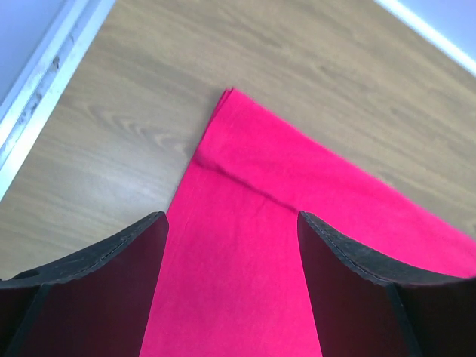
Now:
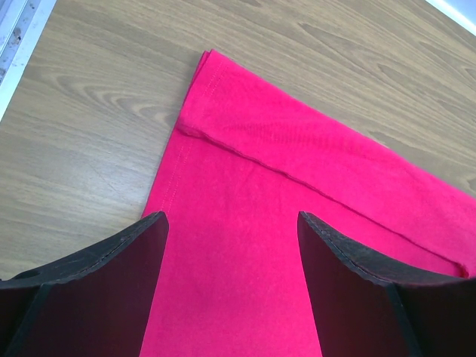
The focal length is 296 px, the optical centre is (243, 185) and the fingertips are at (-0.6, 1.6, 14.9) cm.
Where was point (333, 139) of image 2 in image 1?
[343, 177]
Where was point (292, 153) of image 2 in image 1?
[302, 189]
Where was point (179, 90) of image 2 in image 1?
[199, 123]
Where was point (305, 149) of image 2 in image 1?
[315, 185]
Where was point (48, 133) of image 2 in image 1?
[75, 158]
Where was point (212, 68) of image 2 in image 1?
[232, 105]
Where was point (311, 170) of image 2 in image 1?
[320, 207]
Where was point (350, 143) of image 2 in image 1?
[359, 182]
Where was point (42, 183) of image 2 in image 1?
[65, 203]
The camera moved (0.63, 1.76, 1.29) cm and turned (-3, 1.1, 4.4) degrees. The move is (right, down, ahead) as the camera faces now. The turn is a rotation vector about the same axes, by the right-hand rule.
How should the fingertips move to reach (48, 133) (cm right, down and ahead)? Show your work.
Same point in image 1: (75, 158)
Lens distortion: small
Corrected for the turn = (75, 158) rotated by (3, -1.1, -4.4) degrees = (64, 155)
Parallax in y = 155 − 133 = 22 px
Pixels from centre = 155 − 185 = -30 px
Depth = (focal length × move down − pixels from centre × move ahead) / parallax = (296 × 1.76 − (-30) × 1.29) / 22 = (520.96 − (-38.7)) / 22 = 559.66 / 22 = 25.4 cm
Right of the camera ≈ -16.9 cm
Down from the camera ≈ -4.5 cm
From the fingertips = (right, down, depth) − fingertips = (-16.9, -4.5, 25.4) − (-0.6, 1.6, 14.9) = (-16.3, -6.1, 10.5) cm
Between the fingers? no
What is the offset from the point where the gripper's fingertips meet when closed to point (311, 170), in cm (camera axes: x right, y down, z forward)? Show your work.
Same point in image 1: (320, 207)
Lens distortion: small
Corrected for the turn = (320, 207) rotated by (3, -1.1, -4.4) degrees = (315, 186)
Parallax in y = 186 − 170 = 16 px
Pixels from centre = 186 − 185 = 1 px
Depth = (focal length × move down − pixels from centre × move ahead) / parallax = (296 × 1.76 − 1 × 1.29) / 16 = (520.96 − 1.29) / 16 = 519.67 / 16 = 32.5 cm
Right of the camera = (x − centre x) × depth / focal length = (311 − 243) × 32.5 / 296 = 7.5 cm
Down from the camera = (y − centre y) × depth / focal length = (170 − 185) × 32.5 / 296 = -1.6 cm
From the fingertips = (right, down, depth) − fingertips = (7.5, -1.6, 32.5) − (-0.6, 1.6, 14.9) = (8.1, -3.2, 17.6) cm
Between the fingers? no
